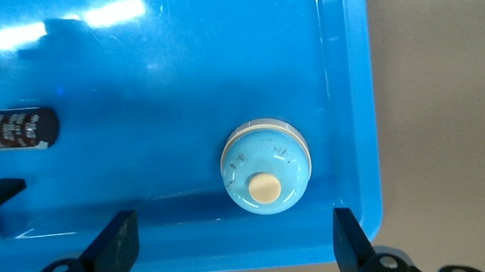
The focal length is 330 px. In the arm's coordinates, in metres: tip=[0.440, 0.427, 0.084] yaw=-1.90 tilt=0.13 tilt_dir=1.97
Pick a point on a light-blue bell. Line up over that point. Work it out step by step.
Light-blue bell: pixel (265, 166)
Going straight down, the gripper lands at: (245, 174)
Offset right in the picture ≈ 0.012 m
Offset up in the picture ≈ 0.005 m
Picture right, in the arm's axes = (cos(yaw), sin(yaw)) = (cos(-1.90), sin(-1.90)) = (-0.323, -0.946)
Picture up, in the arm's axes = (-sin(yaw), cos(yaw)) = (0.946, -0.323)
Move = offset right × picture right + offset up × picture up = 0.012 × (-0.323, -0.946) + 0.005 × (0.946, -0.323) = (0.001, -0.013) m
New position = tip + move = (0.440, 0.427) + (0.001, -0.013) = (0.441, 0.414) m
Distance to move = √(0.001² + (-0.013)²) = 0.013 m
Already lined up (within 0.02 m)? 0.013 < 0.02, so yes
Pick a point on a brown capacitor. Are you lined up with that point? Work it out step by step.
Brown capacitor: pixel (19, 128)
Going straight down, the gripper lands at: (245, 174)
Offset right in the picture ≈ -0.150 m
Offset up in the picture ≈ 0.027 m
Picture right, in the arm's axes = (cos(yaw), sin(yaw)) = (cos(-1.90), sin(-1.90)) = (-0.323, -0.946)
Picture up, in the arm's axes = (-sin(yaw), cos(yaw)) = (0.946, -0.323)
Move = offset right × picture right + offset up × picture up = -0.150 × (-0.323, -0.946) + 0.027 × (0.946, -0.323) = (0.074, 0.133) m
New position = tip + move = (0.440, 0.427) + (0.074, 0.133) = (0.514, 0.560) m
Distance to move = √(0.074² + 0.133²) = 0.152 m
Lined up (within 0.02 m)? 0.152 ≥ 0.02, so no
